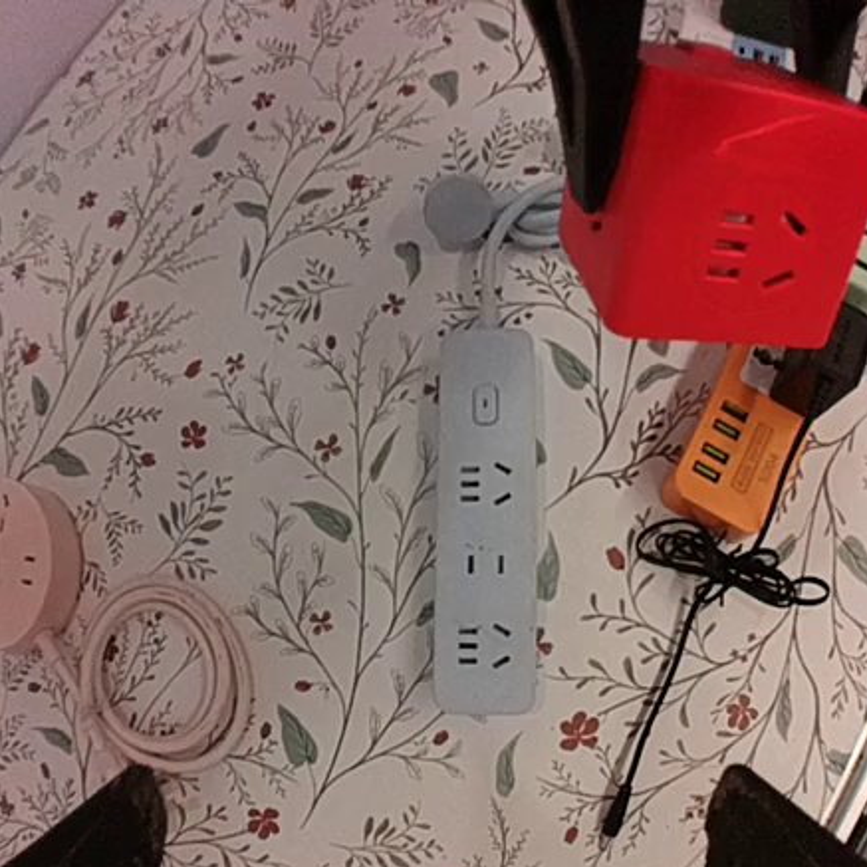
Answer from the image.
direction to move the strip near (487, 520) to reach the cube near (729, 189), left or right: right
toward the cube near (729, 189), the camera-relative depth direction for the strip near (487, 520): closer
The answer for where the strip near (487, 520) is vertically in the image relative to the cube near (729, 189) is down.
